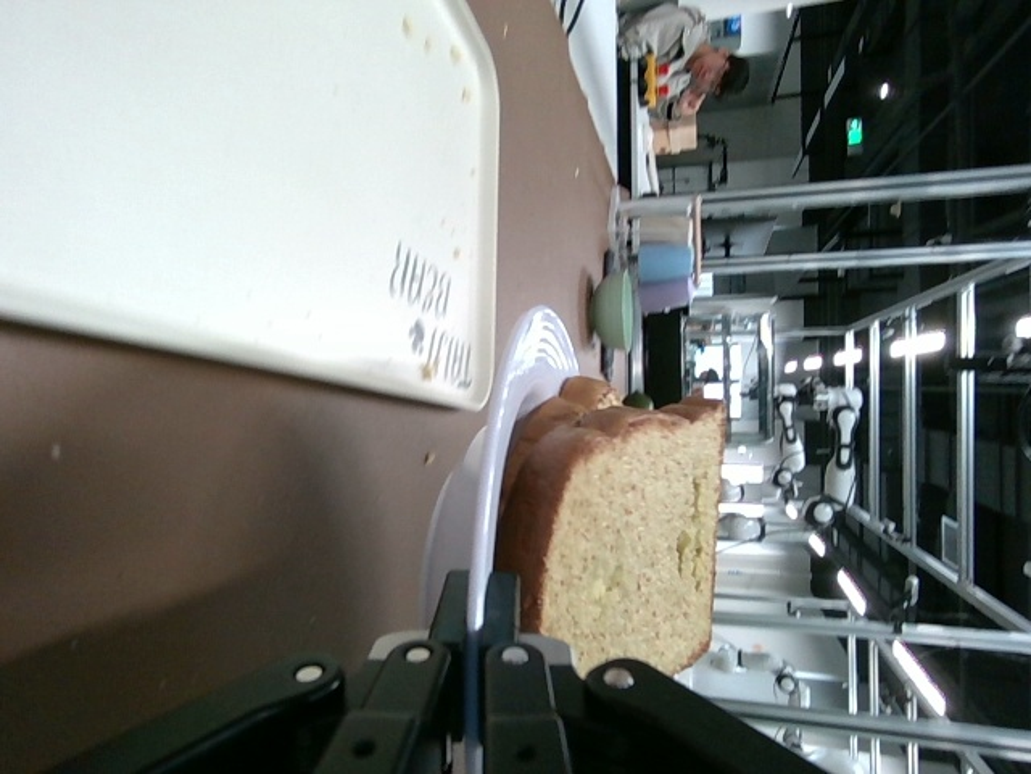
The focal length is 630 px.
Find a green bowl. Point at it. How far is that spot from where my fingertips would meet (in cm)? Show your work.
Where the fingertips would meet: pixel (481, 630), depth ~ 16.4 cm
Green bowl: pixel (614, 297), depth ~ 99.7 cm
Ahead = object depth - fingertip depth = 99.7 - 16.4 = 83.3 cm
Right of the fingertips ~ 16.0 cm
Down from the fingertips ~ -21.6 cm
Total distance = sqrt(ahead**2 + right**2 + down**2) = sqrt(83.3**2 + 16.0**2 + (-21.6)**2) = 87.5 cm
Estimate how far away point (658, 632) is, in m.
0.222
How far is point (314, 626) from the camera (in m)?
0.257
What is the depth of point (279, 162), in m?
0.241
